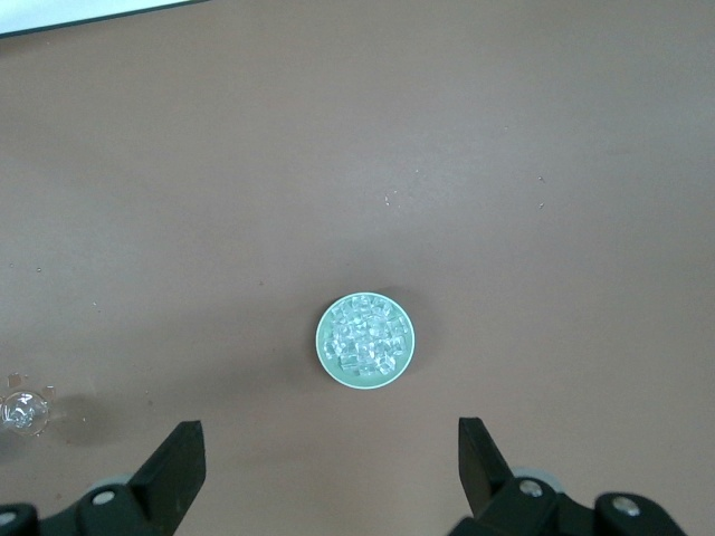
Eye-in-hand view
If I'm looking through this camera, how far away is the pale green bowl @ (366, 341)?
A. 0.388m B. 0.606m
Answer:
B.
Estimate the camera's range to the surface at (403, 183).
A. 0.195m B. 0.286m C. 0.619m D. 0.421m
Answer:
C.
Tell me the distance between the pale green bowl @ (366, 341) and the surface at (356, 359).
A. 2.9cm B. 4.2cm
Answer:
A.
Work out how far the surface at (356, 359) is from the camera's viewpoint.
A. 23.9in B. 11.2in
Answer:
A.
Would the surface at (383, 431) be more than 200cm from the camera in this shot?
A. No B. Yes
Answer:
A.
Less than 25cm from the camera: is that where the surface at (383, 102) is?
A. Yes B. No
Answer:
B.
